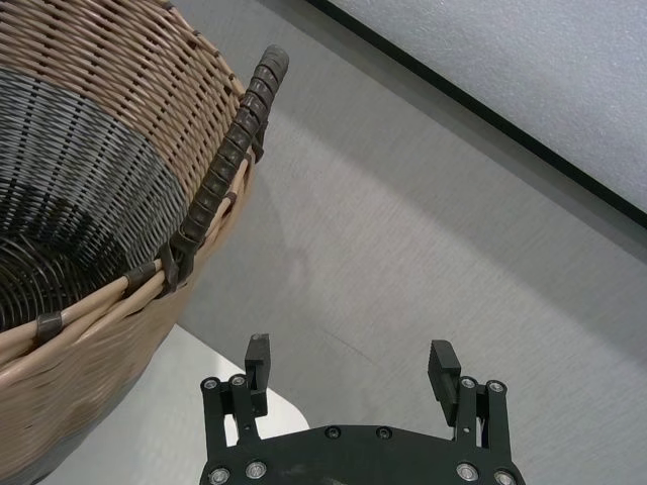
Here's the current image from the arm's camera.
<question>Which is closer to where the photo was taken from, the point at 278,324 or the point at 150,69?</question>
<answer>the point at 150,69</answer>
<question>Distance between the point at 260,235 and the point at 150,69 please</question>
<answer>~25 cm</answer>
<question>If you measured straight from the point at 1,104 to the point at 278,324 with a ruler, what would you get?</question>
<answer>~42 cm</answer>
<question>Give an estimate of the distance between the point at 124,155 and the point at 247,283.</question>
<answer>~26 cm</answer>
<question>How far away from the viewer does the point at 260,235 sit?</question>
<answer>~56 cm</answer>
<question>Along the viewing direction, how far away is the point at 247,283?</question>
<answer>~60 cm</answer>
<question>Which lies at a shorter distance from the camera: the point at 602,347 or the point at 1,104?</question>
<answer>the point at 1,104</answer>
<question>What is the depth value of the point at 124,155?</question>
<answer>~42 cm</answer>
